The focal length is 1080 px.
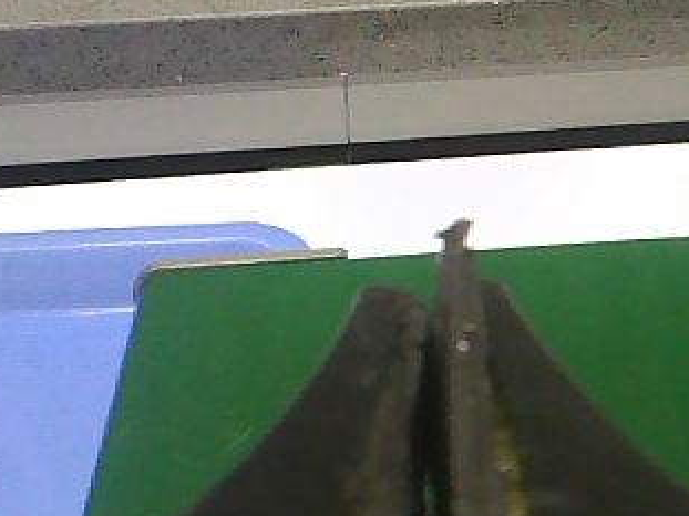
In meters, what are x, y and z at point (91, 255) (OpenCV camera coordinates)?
(-0.112, -0.002, 0.499)

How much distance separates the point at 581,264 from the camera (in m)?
0.408

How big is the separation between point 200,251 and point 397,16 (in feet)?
0.510

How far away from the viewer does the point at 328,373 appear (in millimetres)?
99

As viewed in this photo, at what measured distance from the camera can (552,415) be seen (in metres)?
0.087

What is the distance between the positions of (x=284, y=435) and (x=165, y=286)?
33.5cm

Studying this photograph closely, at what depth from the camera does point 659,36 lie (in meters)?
0.549

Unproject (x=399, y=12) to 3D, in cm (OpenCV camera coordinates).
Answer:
(2.8, -12.4, 54.1)

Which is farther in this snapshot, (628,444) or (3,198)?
(3,198)

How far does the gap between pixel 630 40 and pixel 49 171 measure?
0.321 metres

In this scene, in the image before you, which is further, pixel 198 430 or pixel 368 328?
pixel 198 430

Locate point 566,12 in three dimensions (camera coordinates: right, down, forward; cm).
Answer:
(11.3, -12.5, 54.0)

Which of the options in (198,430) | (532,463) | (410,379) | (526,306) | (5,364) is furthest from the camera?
(5,364)

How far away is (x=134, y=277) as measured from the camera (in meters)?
0.503

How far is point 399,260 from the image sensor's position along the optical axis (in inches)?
16.58

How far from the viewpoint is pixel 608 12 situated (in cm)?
54.0

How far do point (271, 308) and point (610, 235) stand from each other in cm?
20.6

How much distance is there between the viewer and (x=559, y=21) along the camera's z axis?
544 millimetres

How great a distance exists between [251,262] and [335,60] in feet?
0.571

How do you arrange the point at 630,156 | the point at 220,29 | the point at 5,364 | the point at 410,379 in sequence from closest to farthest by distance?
the point at 410,379 < the point at 5,364 < the point at 220,29 < the point at 630,156

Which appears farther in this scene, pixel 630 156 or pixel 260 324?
pixel 630 156

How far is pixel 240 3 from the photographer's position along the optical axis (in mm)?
554
